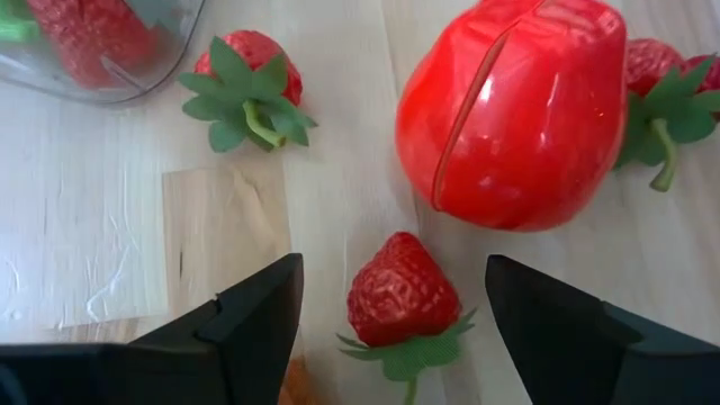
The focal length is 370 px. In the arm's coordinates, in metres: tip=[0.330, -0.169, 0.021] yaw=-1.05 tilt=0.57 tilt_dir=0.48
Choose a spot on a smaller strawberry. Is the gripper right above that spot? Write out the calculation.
Smaller strawberry: pixel (403, 303)
Where the gripper would land: (396, 269)
Offset right in the picture ≈ 0.000 m
Offset up in the picture ≈ -0.009 m
Picture right, in the arm's axes = (cos(yaw), sin(yaw)) = (cos(-1.05), sin(-1.05)) = (0.498, -0.867)
Picture up, in the arm's axes = (-sin(yaw), cos(yaw)) = (0.867, 0.498)
Move = offset right × picture right + offset up × picture up = 0.000 × (0.498, -0.867) + (-0.009) × (0.867, 0.498) = (-0.008, -0.004) m
Goal = tip + move = (0.330, -0.169) + (-0.008, -0.004) = (0.322, -0.173) m
Distance to move = √((-0.008)² + (-0.004)²) = 0.009 m
Lined up (within 0.02 m)? 0.009 < 0.02, so yes
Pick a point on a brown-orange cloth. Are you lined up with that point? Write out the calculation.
Brown-orange cloth: pixel (296, 388)
Where the gripper would land: (396, 269)
Offset right in the picture ≈ -0.031 m
Offset up in the picture ≈ -0.036 m
Picture right, in the arm's axes = (cos(yaw), sin(yaw)) = (cos(-1.05), sin(-1.05)) = (0.498, -0.867)
Picture up, in the arm's axes = (-sin(yaw), cos(yaw)) = (0.867, 0.498)
Move = offset right × picture right + offset up × picture up = -0.031 × (0.498, -0.867) + (-0.036) × (0.867, 0.498) = (-0.047, 0.009) m
Goal = tip + move = (0.330, -0.169) + (-0.047, 0.009) = (0.283, -0.160) m
Distance to move = √((-0.047)² + 0.009²) = 0.048 m
Lined up (within 0.02 m)? 0.048 ≥ 0.02, so no
